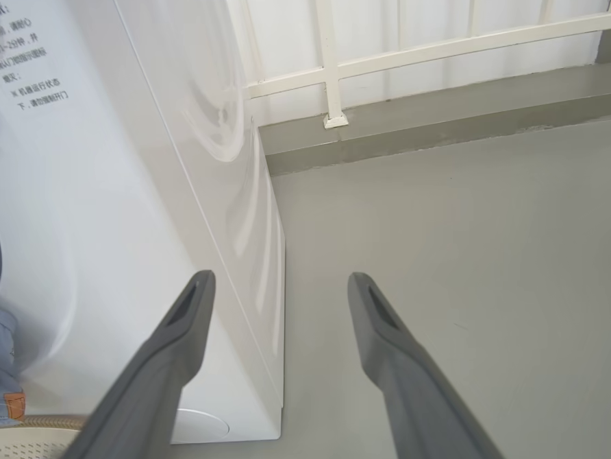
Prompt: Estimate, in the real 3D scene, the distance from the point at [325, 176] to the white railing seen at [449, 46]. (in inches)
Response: 17.7 inches

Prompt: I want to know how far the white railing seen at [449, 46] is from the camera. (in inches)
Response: 34.7 inches

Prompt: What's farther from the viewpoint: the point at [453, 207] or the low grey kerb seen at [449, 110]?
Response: the low grey kerb seen at [449, 110]

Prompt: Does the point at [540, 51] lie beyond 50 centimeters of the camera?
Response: yes

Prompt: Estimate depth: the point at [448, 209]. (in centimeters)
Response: 75.6 centimeters

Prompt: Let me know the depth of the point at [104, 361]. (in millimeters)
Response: 290 millimeters

